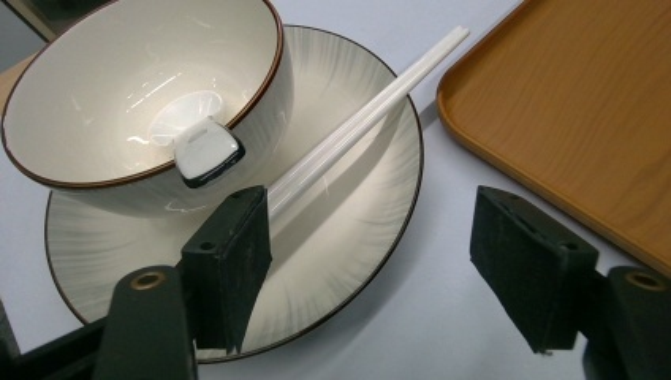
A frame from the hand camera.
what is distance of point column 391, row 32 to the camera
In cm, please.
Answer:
Estimated at 22.8 cm.
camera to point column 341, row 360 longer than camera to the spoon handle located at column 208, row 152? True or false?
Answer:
True.
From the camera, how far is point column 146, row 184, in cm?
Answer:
Somewhere near 10.9 cm.
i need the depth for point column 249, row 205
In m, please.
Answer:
0.085 m from the camera.
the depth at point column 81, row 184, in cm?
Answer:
I'd say 10.8 cm.
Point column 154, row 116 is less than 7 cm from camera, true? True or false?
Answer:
False.
